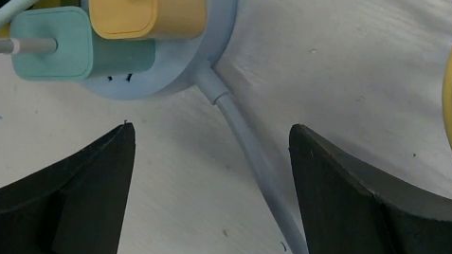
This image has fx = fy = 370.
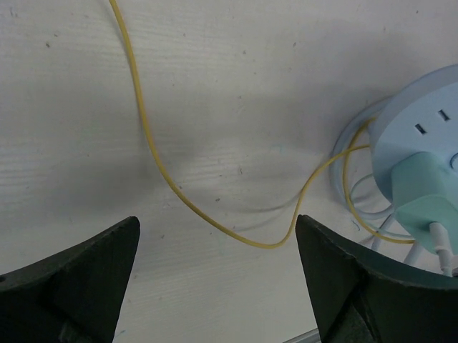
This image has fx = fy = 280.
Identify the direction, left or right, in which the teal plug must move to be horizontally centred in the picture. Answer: left
